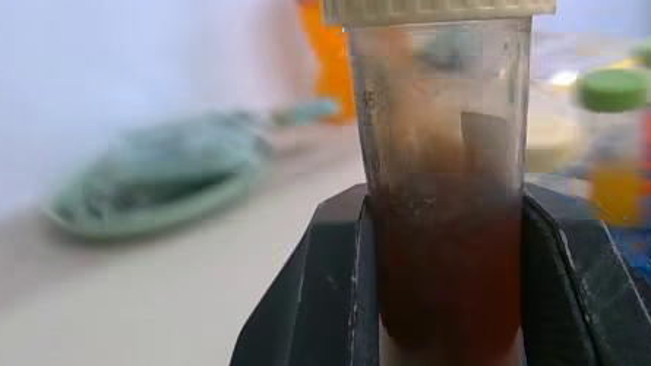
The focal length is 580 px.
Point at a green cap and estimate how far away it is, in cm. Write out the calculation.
Position in the image: (609, 90)
Endpoints: (578, 90), (648, 90)
Span in pixels = 648 - 578 = 70 px
Real span ~ 3.3 cm
Depth = focal length * real span / span in pixels = 580 * 3.3 / 70 = 27.3 cm
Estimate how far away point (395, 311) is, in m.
0.087
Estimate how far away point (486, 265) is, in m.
0.082
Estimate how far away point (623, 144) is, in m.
0.281
